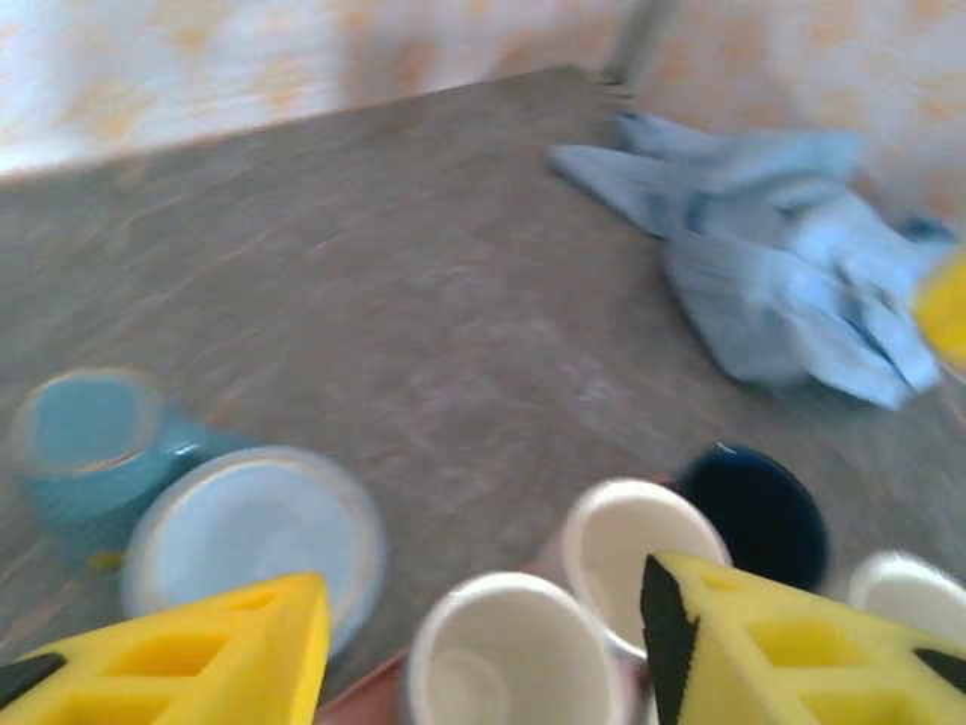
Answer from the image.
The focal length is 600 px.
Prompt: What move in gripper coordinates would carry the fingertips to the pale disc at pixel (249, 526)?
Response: Using the gripper's own axes, the move from the fingertips to the pale disc at pixel (249, 526) is 10.2 centimeters left, 10.4 centimeters down and 13.1 centimeters forward.

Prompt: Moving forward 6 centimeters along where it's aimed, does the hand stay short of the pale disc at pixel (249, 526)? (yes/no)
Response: yes

